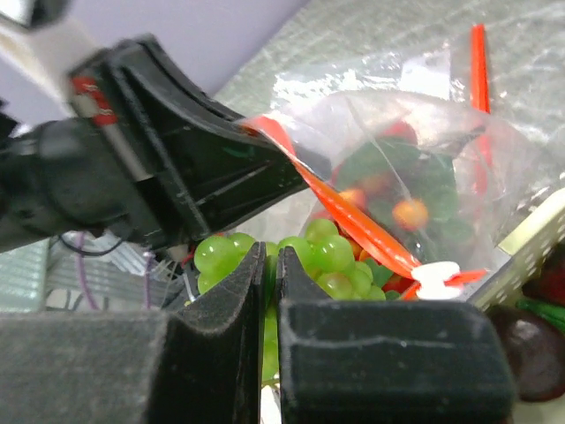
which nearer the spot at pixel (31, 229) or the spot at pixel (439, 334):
spot at pixel (439, 334)
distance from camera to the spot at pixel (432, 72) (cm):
40.0
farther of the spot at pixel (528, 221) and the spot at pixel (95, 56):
spot at pixel (528, 221)
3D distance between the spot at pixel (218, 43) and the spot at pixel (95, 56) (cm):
54.9
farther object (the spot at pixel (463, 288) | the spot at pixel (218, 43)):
spot at pixel (218, 43)
